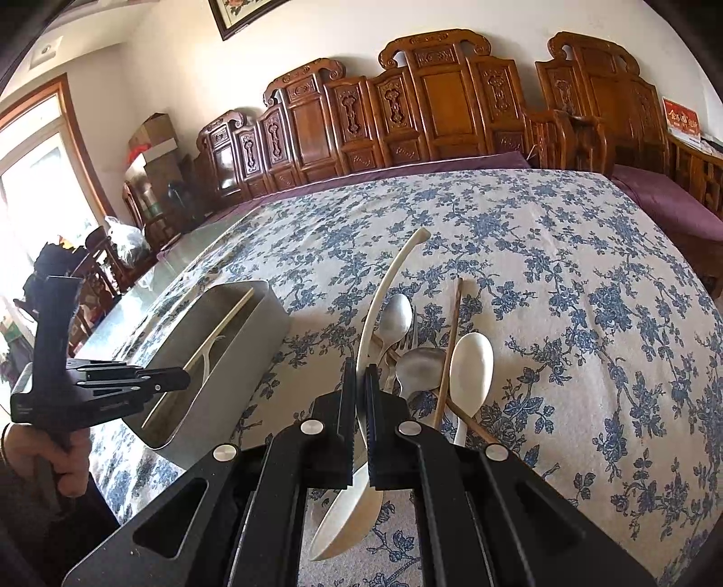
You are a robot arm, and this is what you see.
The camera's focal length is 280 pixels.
[request] Quick check: width of the metal spoon near (420, 367)? In centimeters, please. Use a full sentence.
[reply] Side to side, the width of the metal spoon near (420, 367) is about 3.5cm.
[request] Need to know the nearer one: the blue floral cloth near (573, 245) or the white spoon near (473, 359). Use a full sentence.
[reply] Between the blue floral cloth near (573, 245) and the white spoon near (473, 359), the one more in the foreground is the white spoon.
[request] What's the distance from my viewpoint to the grey tray near (199, 418)? In centimeters, please. Use a full sentence.
[reply] Judging by eye, the grey tray near (199, 418) is 18.0cm from the camera.
